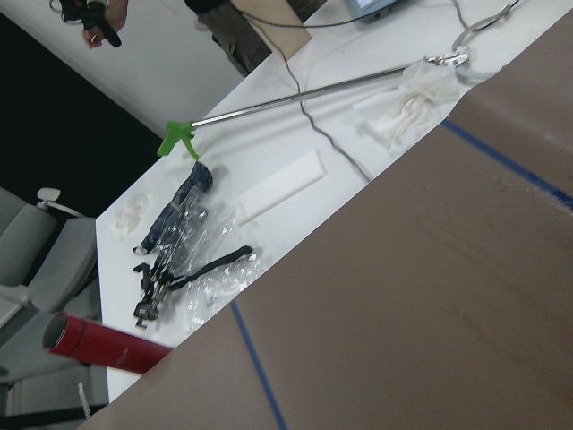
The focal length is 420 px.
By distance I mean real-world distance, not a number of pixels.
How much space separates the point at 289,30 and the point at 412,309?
2.612 feet

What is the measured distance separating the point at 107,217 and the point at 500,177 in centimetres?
104.6

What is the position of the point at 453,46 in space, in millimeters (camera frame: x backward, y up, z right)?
(-754, 310, 302)

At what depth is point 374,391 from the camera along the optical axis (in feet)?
1.450

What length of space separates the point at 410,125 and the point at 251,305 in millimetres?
407

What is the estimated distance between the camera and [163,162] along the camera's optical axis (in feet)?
3.838

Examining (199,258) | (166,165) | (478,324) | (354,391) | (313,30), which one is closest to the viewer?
(478,324)

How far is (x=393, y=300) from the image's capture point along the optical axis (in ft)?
1.570

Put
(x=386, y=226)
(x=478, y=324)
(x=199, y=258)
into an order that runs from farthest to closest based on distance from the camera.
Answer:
(x=199, y=258), (x=386, y=226), (x=478, y=324)

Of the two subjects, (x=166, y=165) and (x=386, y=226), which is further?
(x=166, y=165)

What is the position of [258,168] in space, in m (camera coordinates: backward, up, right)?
(-0.913, 0.106, -0.063)

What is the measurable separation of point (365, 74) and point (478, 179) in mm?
453

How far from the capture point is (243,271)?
777 millimetres

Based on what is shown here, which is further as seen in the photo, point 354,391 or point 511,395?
point 354,391

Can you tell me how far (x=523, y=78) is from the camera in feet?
1.705

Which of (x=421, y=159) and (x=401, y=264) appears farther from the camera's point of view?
(x=421, y=159)

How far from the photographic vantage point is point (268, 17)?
98.0cm

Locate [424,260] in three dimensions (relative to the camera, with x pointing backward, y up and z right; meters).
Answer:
(-0.480, -0.049, 0.159)

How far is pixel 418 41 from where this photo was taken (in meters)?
0.820

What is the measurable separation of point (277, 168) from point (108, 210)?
23.73 inches

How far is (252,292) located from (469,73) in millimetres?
511

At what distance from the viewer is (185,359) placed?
0.617 meters

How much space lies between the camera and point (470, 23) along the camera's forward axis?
764mm
